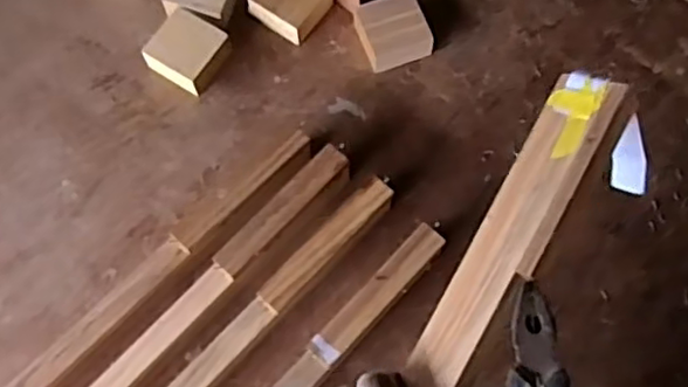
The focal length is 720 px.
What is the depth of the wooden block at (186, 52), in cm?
71.6
